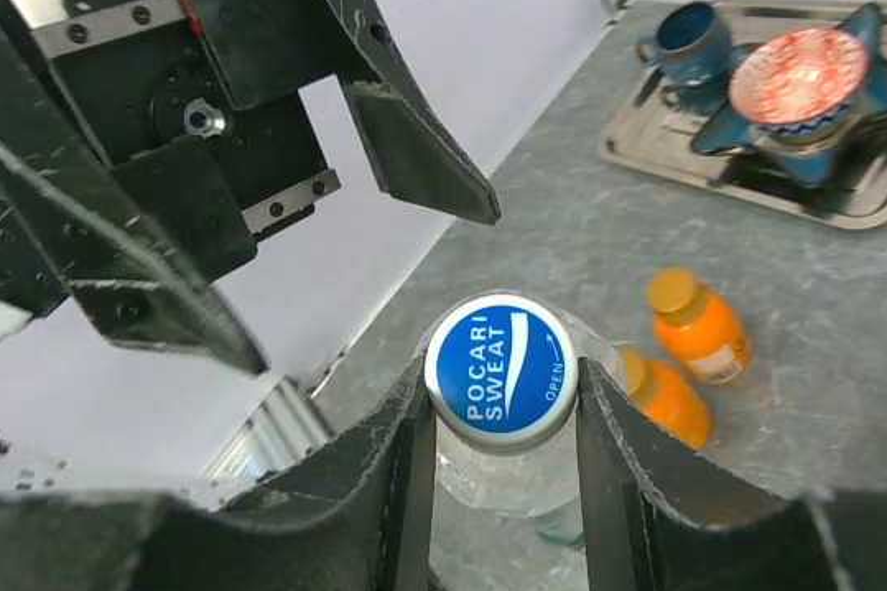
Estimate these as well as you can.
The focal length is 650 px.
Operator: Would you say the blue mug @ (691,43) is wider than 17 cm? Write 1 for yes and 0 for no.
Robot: 0
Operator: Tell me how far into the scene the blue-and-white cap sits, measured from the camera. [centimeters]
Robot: 12.3 cm
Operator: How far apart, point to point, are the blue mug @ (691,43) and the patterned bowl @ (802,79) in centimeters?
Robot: 12.5 cm
